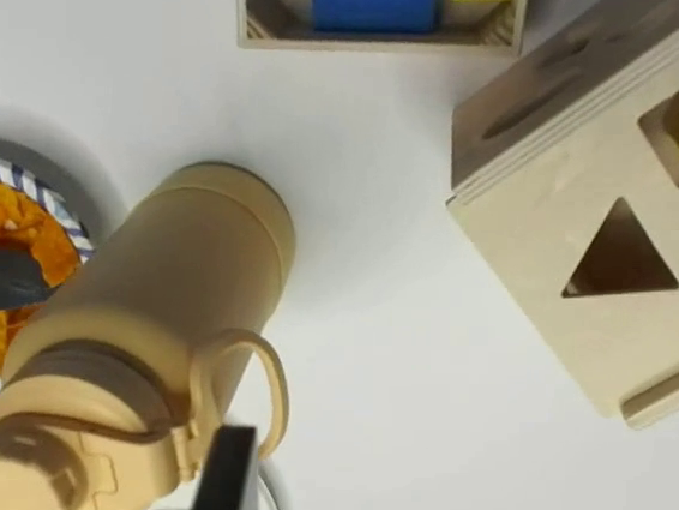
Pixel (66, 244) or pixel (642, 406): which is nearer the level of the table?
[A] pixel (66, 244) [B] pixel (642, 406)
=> A
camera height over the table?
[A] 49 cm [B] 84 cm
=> A
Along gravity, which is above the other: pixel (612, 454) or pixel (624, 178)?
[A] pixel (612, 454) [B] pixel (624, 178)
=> B
